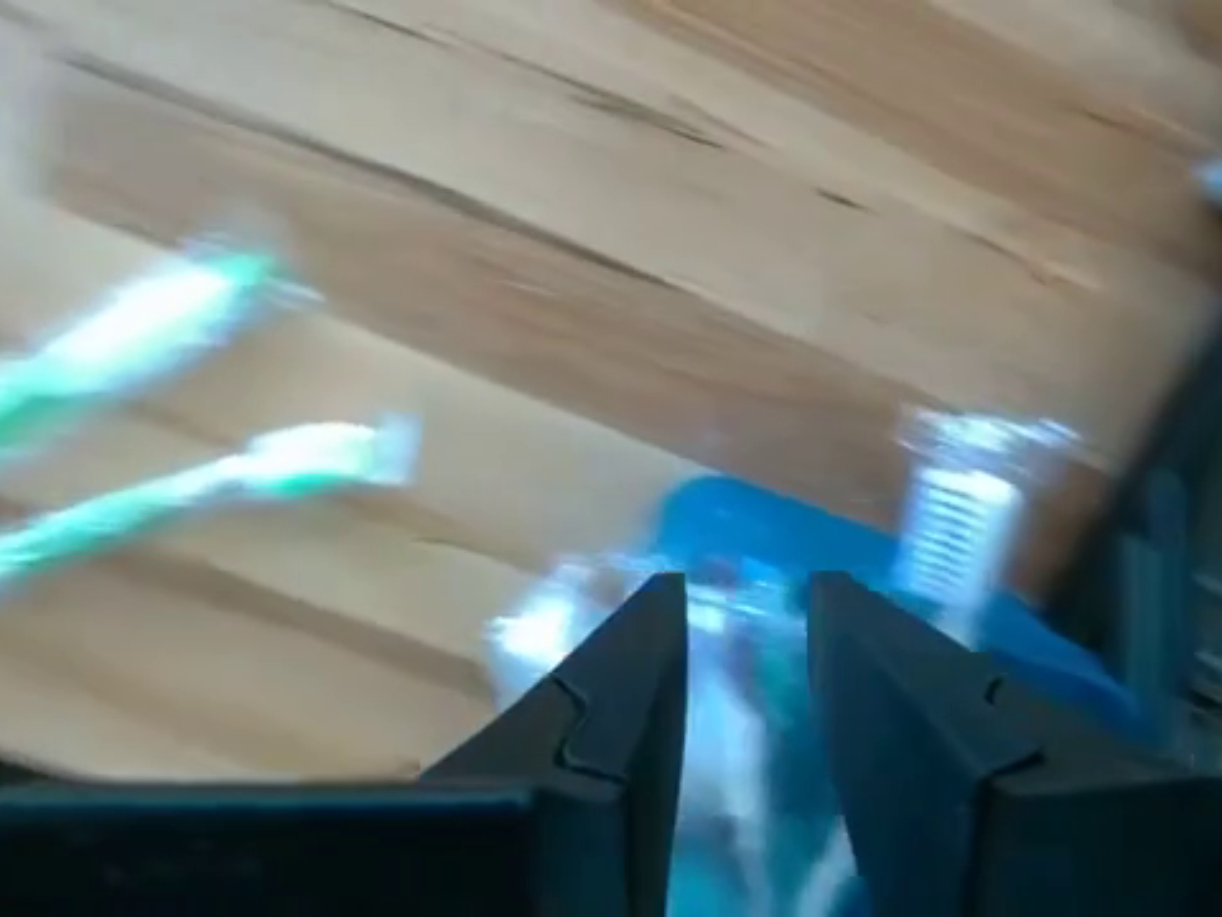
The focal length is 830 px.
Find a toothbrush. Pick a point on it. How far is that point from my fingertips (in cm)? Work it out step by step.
Where the fingertips would meet: pixel (761, 599), depth: about 10.9 cm
Toothbrush: pixel (174, 314), depth: about 22.5 cm
Ahead = object depth - fingertip depth = 22.5 - 10.9 = 11.6 cm
Right of the fingertips: about -15.0 cm
Down from the fingertips: about -5.8 cm
Distance = sqrt(ahead^2 + right^2 + down^2) = sqrt(11.6^2 + (-15.0)^2 + (-5.8)^2) = 19.8 cm
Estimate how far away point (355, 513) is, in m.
0.246
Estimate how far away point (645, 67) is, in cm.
20.8
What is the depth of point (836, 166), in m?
0.216
